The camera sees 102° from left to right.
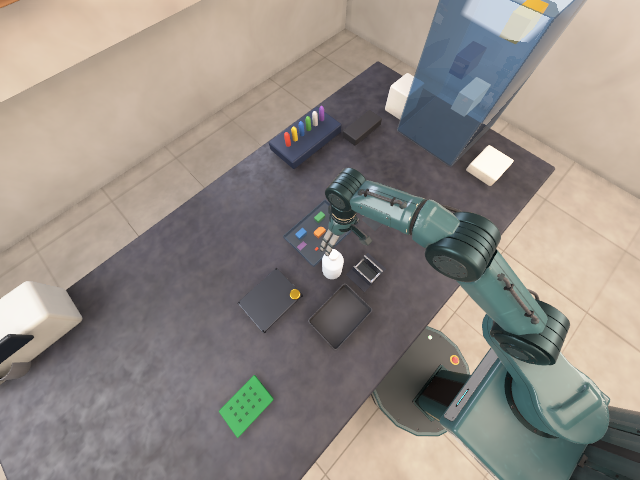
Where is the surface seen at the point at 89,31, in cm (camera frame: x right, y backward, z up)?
(-114.9, -130.7, 103.9)

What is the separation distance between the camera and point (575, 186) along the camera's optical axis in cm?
206.0

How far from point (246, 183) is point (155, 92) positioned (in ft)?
4.975

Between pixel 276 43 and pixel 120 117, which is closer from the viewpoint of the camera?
pixel 120 117

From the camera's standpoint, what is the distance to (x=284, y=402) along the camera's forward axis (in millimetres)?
804

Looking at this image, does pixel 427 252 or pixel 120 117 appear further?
pixel 120 117

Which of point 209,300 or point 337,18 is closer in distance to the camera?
point 209,300

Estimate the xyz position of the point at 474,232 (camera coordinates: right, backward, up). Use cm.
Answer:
(23.2, -39.4, 1.1)

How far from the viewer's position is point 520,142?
2.235 metres

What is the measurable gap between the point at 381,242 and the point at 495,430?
0.613m

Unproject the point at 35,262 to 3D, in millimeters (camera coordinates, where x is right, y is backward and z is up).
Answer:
(-2060, -1898, -163)

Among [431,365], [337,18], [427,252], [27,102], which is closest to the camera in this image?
[427,252]

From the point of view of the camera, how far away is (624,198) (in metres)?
2.012

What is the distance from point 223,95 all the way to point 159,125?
2.030ft

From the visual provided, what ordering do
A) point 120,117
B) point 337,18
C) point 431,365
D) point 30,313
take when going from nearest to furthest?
point 30,313, point 431,365, point 120,117, point 337,18

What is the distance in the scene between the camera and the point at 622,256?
183.8 centimetres

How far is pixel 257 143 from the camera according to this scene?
228.2 centimetres

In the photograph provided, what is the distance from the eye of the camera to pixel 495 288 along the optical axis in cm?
41.6

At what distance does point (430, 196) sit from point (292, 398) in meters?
0.894

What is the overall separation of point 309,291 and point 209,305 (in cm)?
35.3

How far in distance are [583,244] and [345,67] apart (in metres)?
2.519

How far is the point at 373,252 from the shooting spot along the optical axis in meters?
0.983

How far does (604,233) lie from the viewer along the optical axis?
1.906m
